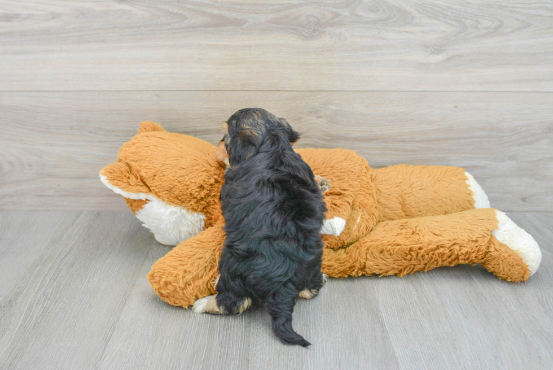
How far is the brown plush toy seen at (350, 226) from me, looking through this camera? (in cm) A rough figure will do.
64 cm

What is the depth value of the surface at (295, 209)? (in cm) A rough figure will do.
55 cm

What's the camera's distance to the black puppy seen at (268, 223)? (in cm) A rough figure will do.
54 cm

Estimate depth: the surface at (319, 90). (in cm) A rough figure will do.
72 cm

I need the actual distance from the black puppy seen at (268, 223) to the brown plush toy seen at (350, 226), not the on-screen one. (in cm) A rough figure will do.
14 cm

Report the depth value at the surface at (295, 251). (in cm) A rough figure will do.
54 cm

